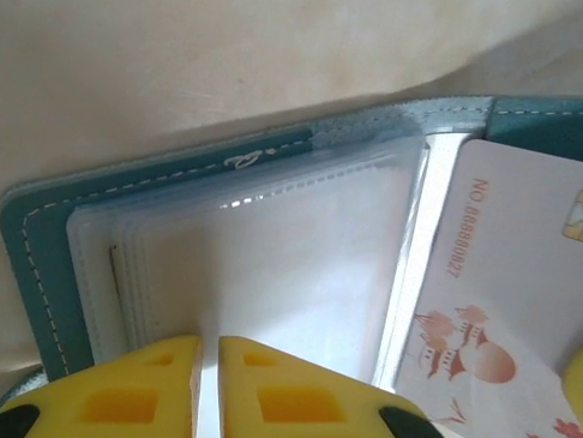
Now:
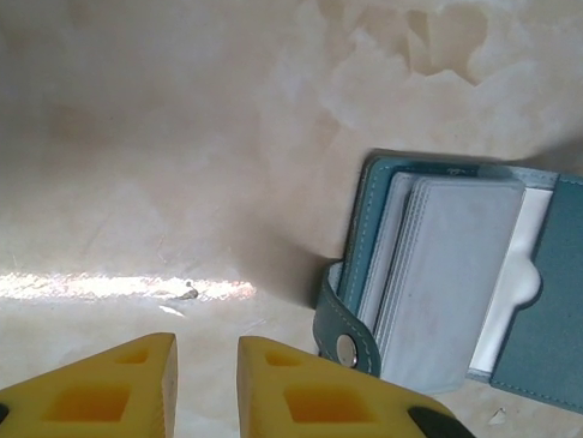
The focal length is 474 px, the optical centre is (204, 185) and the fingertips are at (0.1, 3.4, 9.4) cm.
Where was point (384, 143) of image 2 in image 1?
[43, 152]
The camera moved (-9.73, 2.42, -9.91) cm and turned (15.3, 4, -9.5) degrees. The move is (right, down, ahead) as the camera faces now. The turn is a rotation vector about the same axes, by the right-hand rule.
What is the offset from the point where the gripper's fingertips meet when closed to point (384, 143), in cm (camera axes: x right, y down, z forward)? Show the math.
In image 1: (43, 152)
Lens distortion: small
With the camera's turn undone = (43, 152) rotated by (-15.3, -4, 9.5) degrees = (1, 250)
Shift in x = 1 − 384 = -383 px
Pixels from centre = 1 − 204 = -203 px
Depth = (focal length × move right − pixels from centre × move ahead) / shift = (474 × (-9.73) − (-203) × (-9.91)) / (-383) = (-4612.02 − 2011.73) / (-383) = -6623.75 / (-383) = 17.3 cm
Right of the camera = (x − centre x) × depth / focal length = (384 − 204) × 17.3 / 474 = 6.6 cm
Down from the camera = (y − centre y) × depth / focal length = (143 − 185) × 17.3 / 474 = -1.5 cm
From the fingertips = (right, down, depth) − fingertips = (6.6, -1.5, 17.3) − (0.1, 3.4, 9.4) = (6.5, -4.9, 7.9) cm
Between the fingers? no
